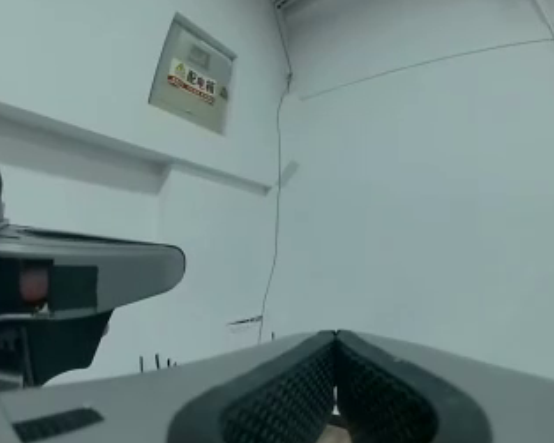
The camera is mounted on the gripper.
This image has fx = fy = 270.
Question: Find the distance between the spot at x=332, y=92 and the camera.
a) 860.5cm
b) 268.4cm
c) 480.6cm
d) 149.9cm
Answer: d

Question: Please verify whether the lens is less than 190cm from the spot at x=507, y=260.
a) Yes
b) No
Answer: a

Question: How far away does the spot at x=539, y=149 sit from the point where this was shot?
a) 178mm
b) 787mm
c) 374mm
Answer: b

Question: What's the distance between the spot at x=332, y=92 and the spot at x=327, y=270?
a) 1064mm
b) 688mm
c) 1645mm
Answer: a

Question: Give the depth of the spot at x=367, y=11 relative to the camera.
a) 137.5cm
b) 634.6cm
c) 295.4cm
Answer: a

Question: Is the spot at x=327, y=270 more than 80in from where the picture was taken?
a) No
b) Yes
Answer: a

